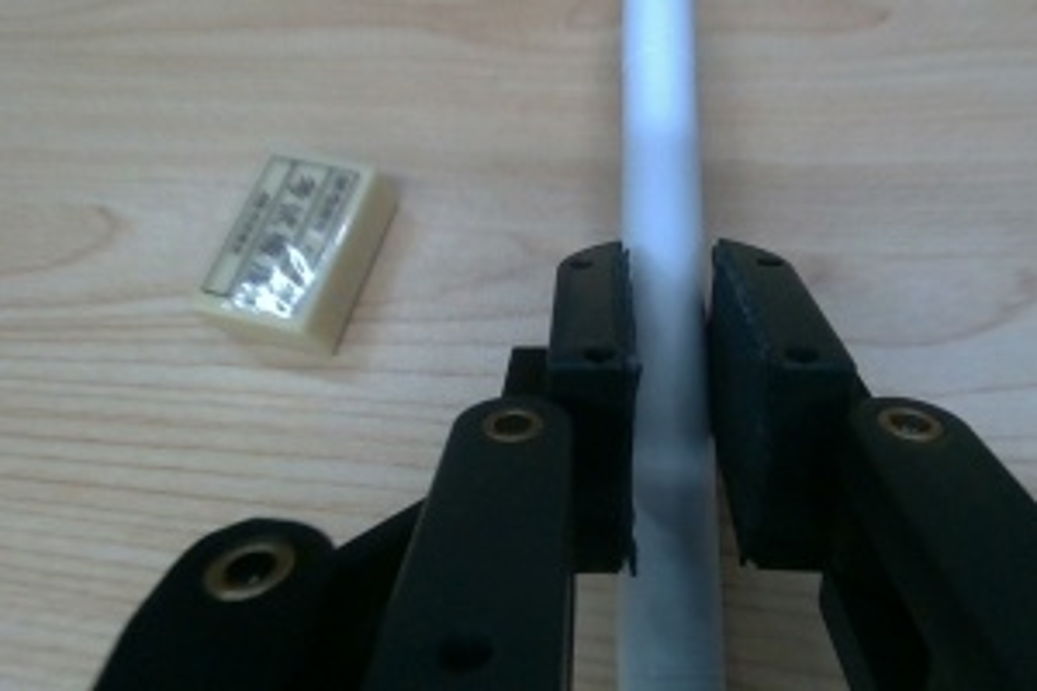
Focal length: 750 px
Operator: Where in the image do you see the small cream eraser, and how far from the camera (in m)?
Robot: (295, 243), 0.125 m
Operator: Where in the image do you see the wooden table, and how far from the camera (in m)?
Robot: (983, 70), 0.141 m
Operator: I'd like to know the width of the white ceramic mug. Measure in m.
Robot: I don't see a white ceramic mug.
